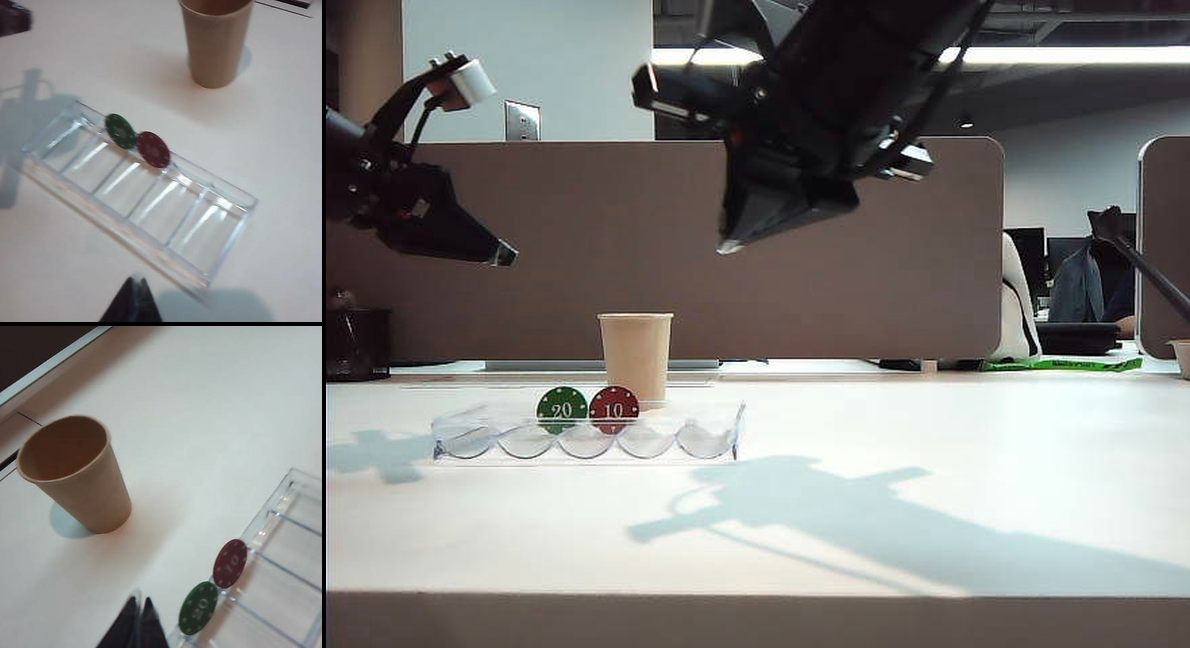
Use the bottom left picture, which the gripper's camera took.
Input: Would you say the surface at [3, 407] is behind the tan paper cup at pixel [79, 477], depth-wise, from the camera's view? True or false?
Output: True.
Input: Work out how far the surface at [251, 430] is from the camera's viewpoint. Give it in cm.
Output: 33.4 cm.
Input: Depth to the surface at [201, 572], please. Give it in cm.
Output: Roughly 24.6 cm from the viewpoint.
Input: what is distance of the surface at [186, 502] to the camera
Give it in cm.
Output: Roughly 29.4 cm.
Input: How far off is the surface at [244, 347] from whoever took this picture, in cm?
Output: 44.1 cm or so.
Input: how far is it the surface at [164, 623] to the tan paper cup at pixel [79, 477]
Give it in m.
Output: approx 0.126 m
